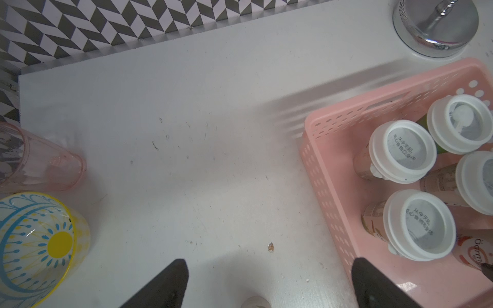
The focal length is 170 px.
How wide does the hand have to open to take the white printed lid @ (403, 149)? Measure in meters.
I'd say 0.074 m.
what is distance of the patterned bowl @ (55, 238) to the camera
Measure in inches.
9.1 in from the camera.
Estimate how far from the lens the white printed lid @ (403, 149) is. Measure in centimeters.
Approximately 21.3 cm.
